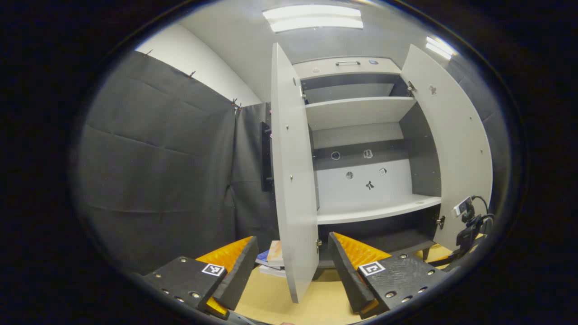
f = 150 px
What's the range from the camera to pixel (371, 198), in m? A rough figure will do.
It's 0.56 metres away.
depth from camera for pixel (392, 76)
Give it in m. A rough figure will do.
The depth is 0.40 metres.
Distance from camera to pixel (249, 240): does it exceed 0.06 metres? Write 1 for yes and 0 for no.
1
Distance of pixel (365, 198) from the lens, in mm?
That's 570 millimetres.
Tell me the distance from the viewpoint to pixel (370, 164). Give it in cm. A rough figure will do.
It's about 59 centimetres away.
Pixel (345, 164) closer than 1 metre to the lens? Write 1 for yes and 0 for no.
1
